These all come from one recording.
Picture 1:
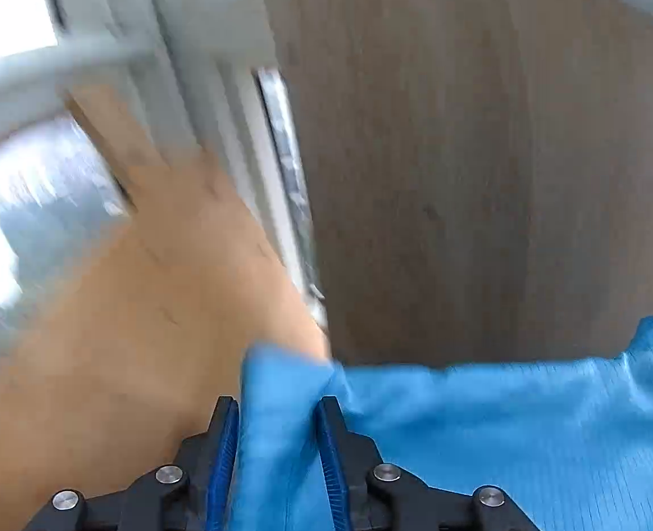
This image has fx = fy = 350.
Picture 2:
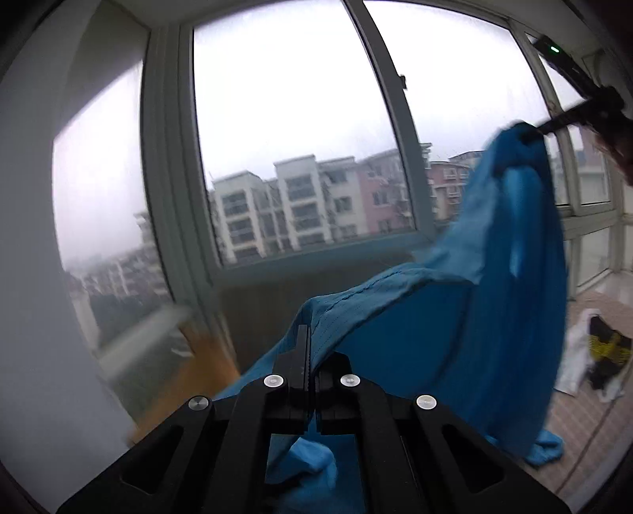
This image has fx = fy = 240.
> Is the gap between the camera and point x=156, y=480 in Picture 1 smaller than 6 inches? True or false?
true
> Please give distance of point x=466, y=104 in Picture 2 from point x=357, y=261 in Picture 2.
around 25.7 inches
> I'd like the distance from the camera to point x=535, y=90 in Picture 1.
around 5.8 inches
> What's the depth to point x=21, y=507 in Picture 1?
around 2.1 inches
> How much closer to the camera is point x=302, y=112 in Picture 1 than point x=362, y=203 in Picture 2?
17.2 inches
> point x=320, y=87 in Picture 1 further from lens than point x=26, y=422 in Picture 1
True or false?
true
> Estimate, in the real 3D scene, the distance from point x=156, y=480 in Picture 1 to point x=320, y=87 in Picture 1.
around 7.0 inches
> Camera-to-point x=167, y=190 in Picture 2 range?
around 22.2 inches
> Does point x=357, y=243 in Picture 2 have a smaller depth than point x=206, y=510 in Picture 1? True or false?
false
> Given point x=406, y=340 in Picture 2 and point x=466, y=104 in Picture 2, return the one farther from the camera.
point x=466, y=104 in Picture 2
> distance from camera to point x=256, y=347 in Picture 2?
around 24.7 inches
